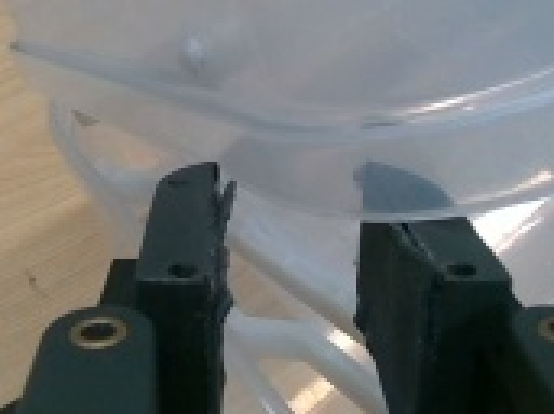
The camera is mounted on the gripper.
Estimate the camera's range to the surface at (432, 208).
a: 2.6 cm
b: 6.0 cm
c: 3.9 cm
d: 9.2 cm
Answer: d
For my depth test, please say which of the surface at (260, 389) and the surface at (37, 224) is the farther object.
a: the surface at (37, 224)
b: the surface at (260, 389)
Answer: a
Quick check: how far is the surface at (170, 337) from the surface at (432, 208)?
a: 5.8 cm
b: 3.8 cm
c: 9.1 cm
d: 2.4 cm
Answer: b
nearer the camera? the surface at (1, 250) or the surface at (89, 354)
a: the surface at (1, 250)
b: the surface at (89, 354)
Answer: b
